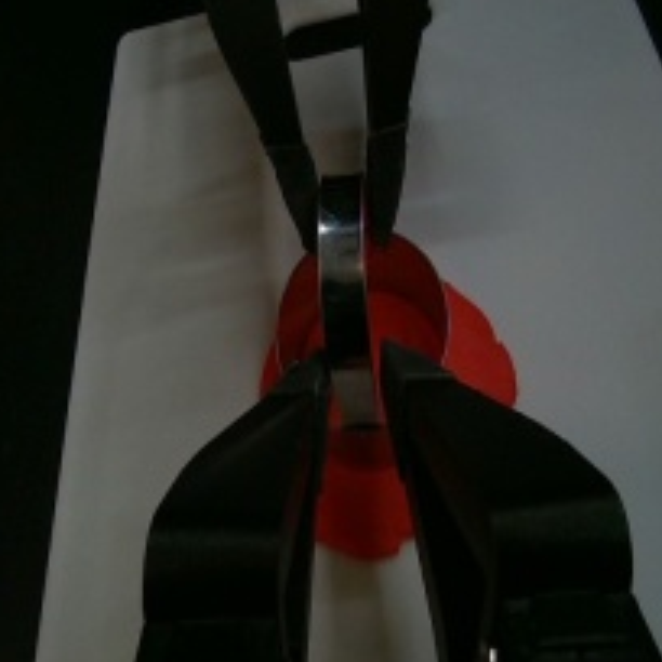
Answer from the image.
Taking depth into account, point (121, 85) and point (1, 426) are 0.16 meters apart.
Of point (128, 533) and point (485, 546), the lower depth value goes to point (485, 546).
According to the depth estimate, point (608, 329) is 0.19 meters from the camera.
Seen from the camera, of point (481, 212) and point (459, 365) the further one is point (481, 212).
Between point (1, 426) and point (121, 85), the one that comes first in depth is point (1, 426).
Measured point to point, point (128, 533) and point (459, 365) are 0.13 meters apart.
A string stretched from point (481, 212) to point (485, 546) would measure 0.16 meters.
